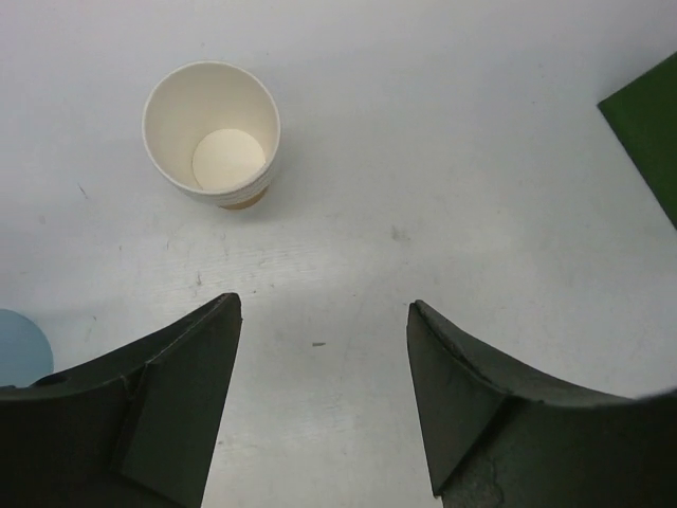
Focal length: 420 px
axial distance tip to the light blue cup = 6.3 centimeters
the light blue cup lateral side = Left
